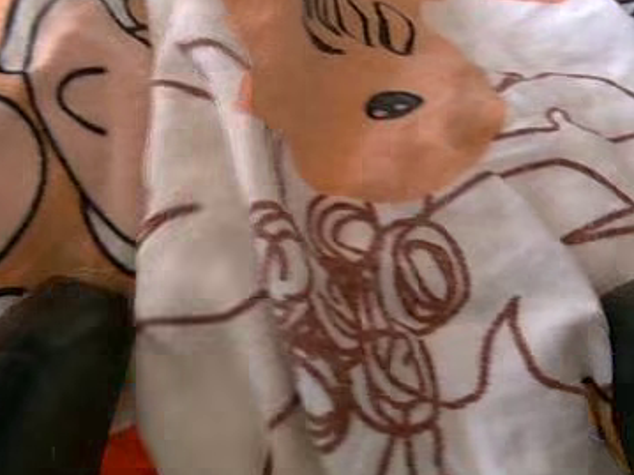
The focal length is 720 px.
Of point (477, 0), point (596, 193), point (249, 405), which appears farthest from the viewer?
point (477, 0)

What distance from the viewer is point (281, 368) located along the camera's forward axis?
8.5 cm

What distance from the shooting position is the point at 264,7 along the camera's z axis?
0.102 meters

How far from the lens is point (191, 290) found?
3.46 inches

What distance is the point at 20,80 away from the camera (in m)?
0.096

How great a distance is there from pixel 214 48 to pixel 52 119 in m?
0.024

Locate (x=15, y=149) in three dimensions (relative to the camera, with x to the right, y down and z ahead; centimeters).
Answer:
(-4.0, -1.2, 9.4)

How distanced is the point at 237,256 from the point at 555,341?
42mm

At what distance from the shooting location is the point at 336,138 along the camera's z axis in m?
0.102

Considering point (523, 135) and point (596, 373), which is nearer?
point (596, 373)

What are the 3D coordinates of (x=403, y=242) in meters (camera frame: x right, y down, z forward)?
(0.012, 0.001, 0.097)

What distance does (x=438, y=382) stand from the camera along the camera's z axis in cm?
8.9

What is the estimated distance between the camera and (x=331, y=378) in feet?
0.287

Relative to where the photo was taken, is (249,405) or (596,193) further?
(596,193)

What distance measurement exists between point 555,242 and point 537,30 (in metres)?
0.050

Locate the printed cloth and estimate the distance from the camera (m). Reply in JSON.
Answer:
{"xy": [361, 202], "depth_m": 0.098}

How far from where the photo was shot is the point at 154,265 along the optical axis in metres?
0.089

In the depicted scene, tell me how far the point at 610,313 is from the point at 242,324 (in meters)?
0.048
